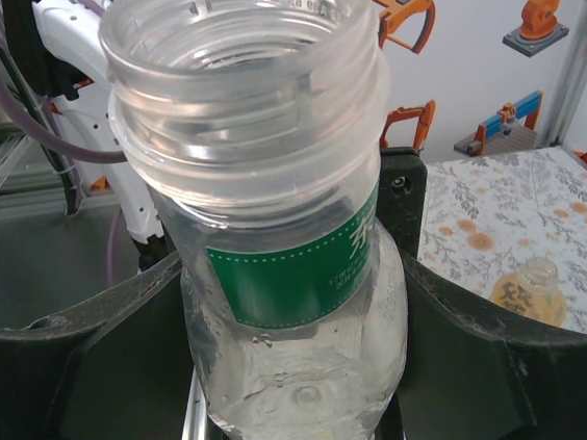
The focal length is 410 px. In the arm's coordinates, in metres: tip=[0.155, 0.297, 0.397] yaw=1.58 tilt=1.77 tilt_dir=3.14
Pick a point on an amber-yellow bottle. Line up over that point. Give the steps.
Amber-yellow bottle: at (530, 292)
Going straight down, the gripper lands at: (292, 249)
Offset right in the picture ≈ 0.193 m
Offset up in the picture ≈ 0.125 m (as if seen from straight overhead; perspective puts the point's pixel below the landing spot)
Picture right, in the arm's axes = (cos(yaw), sin(yaw)) = (cos(1.58), sin(1.58)) = (-0.009, 1.000)
Picture up, in the arm's axes = (-sin(yaw), cos(yaw)) = (-1.000, -0.009)
Move = offset right · picture right + offset up · picture up = 0.193 · (-0.009, 1.000) + 0.125 · (-1.000, -0.009) = (-0.127, 0.192) m
Goal = tip + move = (0.155, 0.297) + (-0.127, 0.192) = (0.028, 0.489) m
Distance to move = √((-0.127)² + 0.192²) = 0.230 m
Lined up before moving (within 0.02 m)? 0.230 ≥ 0.02, so no
